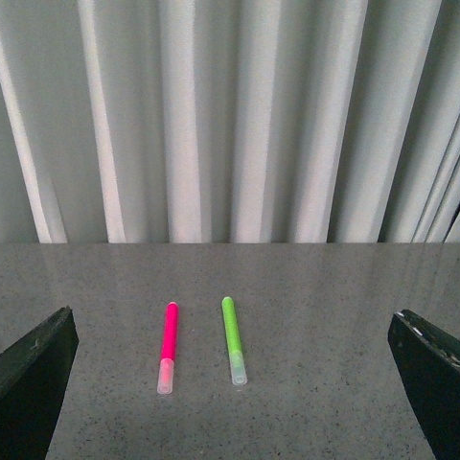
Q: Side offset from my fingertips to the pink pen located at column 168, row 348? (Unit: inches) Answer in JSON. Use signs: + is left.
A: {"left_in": 1.6}
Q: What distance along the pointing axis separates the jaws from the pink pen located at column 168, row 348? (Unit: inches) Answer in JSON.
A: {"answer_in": 9.3}
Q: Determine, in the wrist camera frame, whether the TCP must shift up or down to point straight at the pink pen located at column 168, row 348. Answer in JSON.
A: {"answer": "down"}
